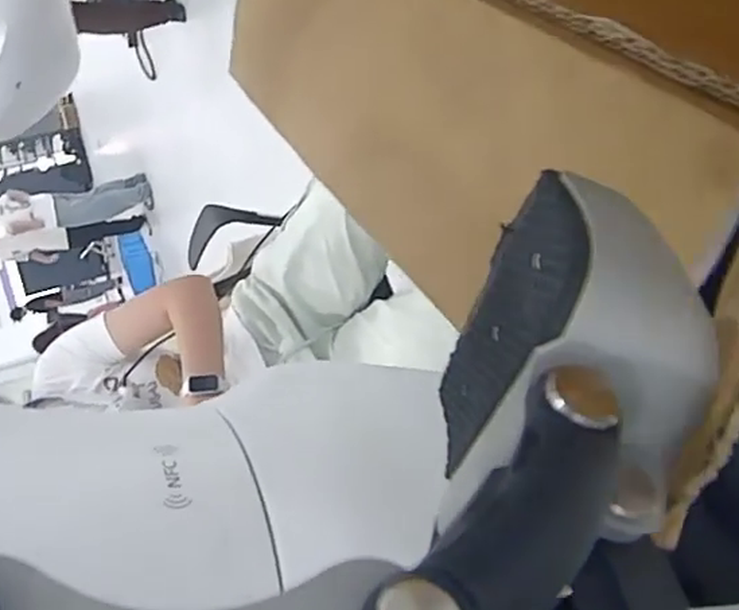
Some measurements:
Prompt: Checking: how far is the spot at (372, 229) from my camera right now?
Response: It's roughly 311 mm from the lens.

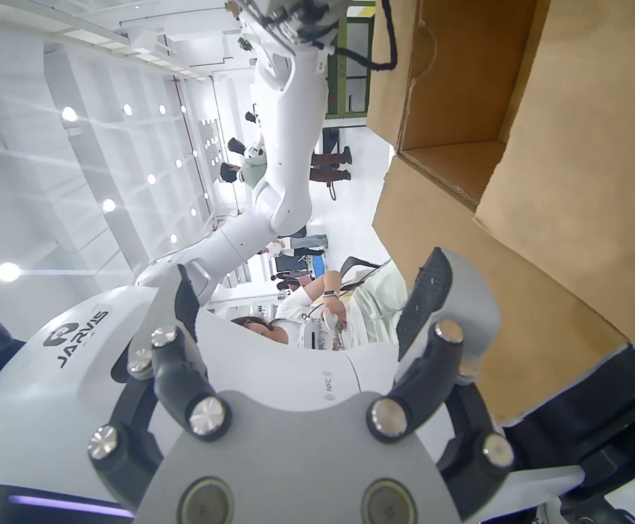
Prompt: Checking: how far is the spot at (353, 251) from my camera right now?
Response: It's roughly 3039 mm from the lens.

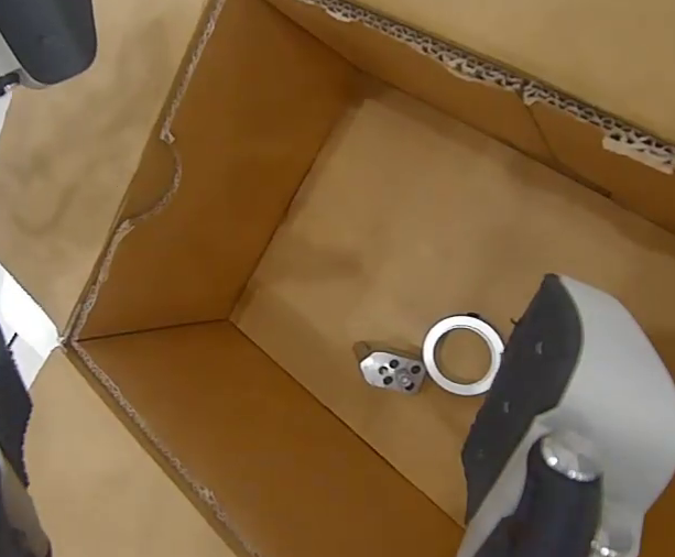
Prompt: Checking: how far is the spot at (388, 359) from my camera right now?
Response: It's roughly 354 mm from the lens.

